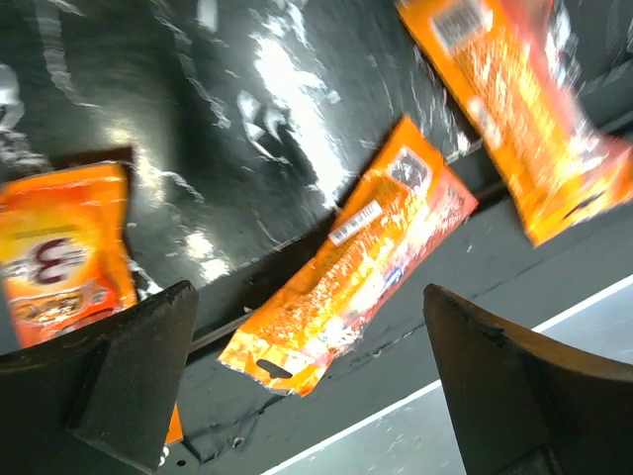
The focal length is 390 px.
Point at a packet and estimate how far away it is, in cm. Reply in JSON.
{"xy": [409, 202], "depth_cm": 21.8}
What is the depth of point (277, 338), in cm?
23.6
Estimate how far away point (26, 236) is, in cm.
16.2
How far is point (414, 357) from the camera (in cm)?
28.5
